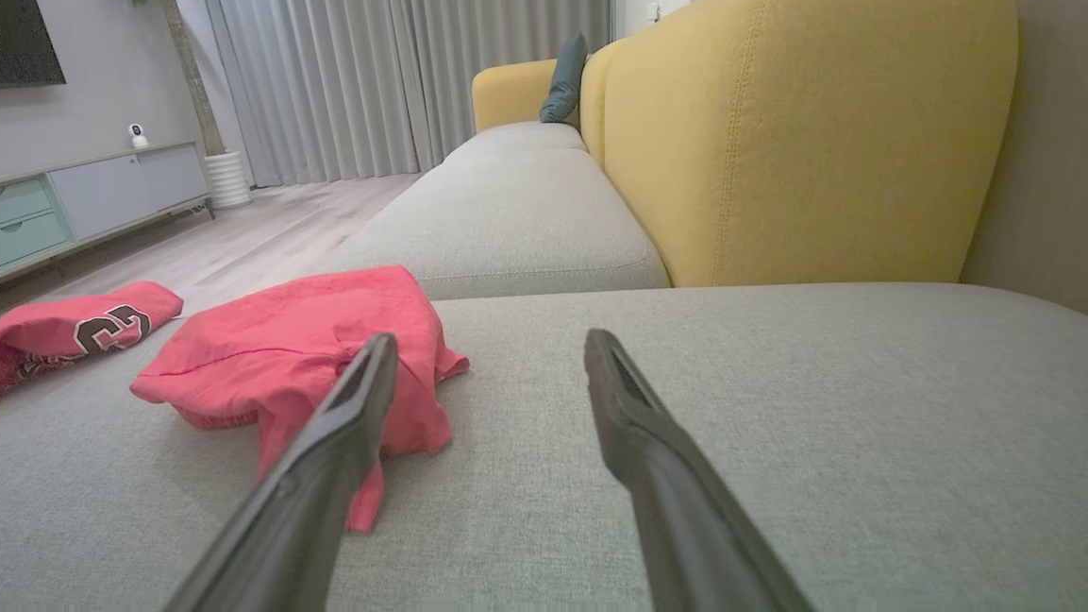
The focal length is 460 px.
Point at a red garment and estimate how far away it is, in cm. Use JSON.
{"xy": [246, 367], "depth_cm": 22.9}
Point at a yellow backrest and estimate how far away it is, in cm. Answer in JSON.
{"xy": [809, 95], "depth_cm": 46.1}
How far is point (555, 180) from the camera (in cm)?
103.6
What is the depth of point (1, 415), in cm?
37.6
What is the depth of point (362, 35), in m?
3.516
